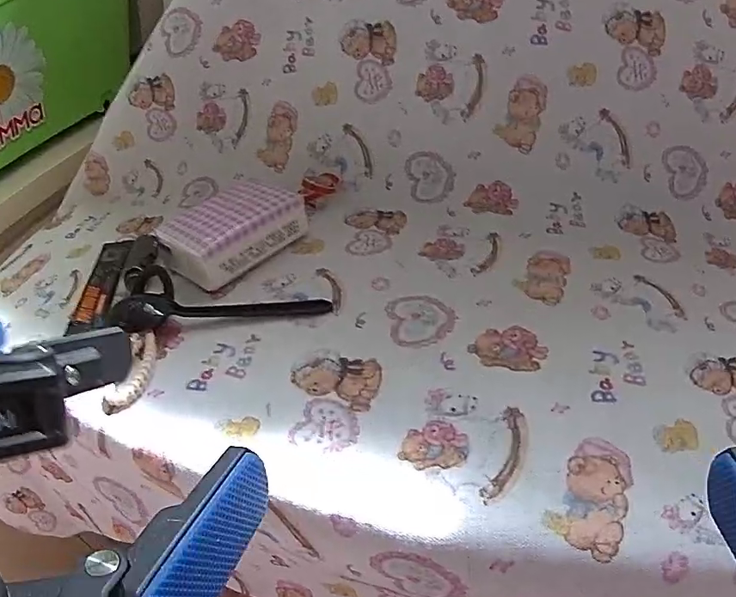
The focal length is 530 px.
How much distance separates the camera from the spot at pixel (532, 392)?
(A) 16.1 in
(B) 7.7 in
(B) 7.7 in
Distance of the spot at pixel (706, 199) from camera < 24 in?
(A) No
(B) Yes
(B) Yes
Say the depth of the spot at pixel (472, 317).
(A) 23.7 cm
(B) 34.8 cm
(A) 23.7 cm
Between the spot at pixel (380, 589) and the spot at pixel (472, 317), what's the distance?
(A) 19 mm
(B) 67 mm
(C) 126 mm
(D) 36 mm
(C) 126 mm
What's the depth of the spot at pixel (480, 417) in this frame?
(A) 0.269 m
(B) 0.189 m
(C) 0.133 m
(B) 0.189 m
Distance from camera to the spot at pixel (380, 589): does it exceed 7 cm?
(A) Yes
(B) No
(A) Yes
